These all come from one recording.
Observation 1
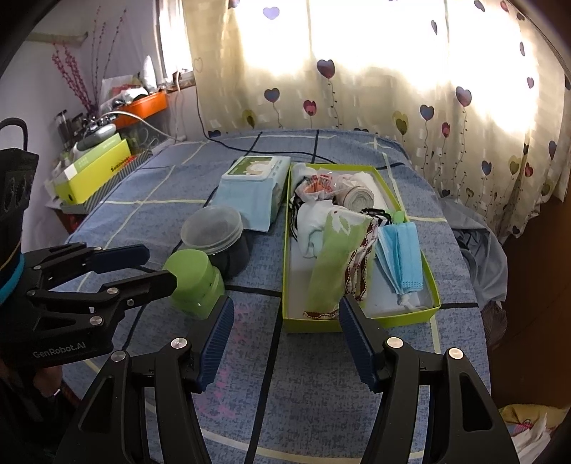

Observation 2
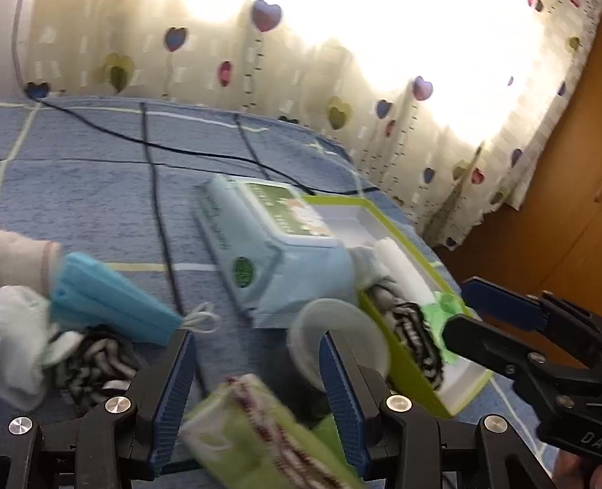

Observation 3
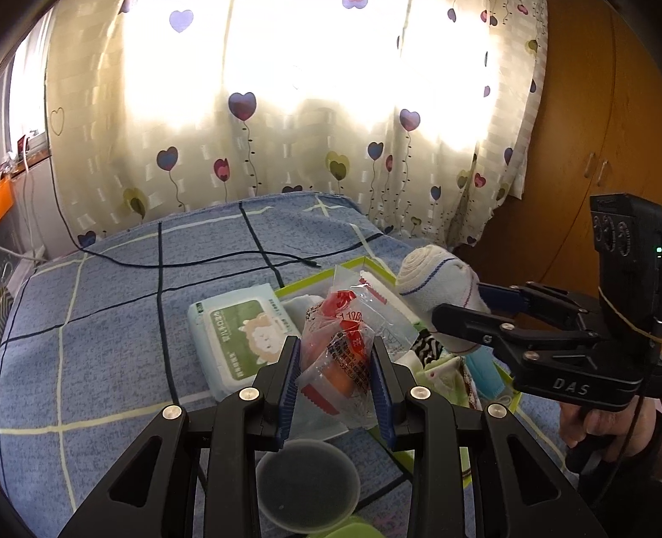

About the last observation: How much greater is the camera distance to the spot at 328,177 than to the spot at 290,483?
Something like 50.7cm.

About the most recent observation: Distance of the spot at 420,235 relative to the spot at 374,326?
I get 81.0cm.

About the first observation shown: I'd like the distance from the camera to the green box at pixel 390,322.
The camera is 17.5cm from the green box at pixel 390,322.

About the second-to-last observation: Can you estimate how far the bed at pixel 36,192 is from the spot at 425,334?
About 39.2cm, straight-line.

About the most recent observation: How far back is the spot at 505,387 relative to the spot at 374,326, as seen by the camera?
10.5cm behind.

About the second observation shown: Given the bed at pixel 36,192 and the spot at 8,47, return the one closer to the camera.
The bed at pixel 36,192 is closer.

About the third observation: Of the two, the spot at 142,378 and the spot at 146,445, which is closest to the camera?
The closer one is the spot at 146,445.

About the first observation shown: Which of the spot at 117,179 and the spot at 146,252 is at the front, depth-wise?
The spot at 146,252.

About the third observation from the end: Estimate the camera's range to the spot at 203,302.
Somewhere near 18.6cm.

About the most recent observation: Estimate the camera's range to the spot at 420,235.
Looks like 86.7cm.

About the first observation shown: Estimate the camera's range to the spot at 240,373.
Around 16.9cm.

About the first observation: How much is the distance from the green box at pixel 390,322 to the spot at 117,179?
Somewhere around 71.4cm.

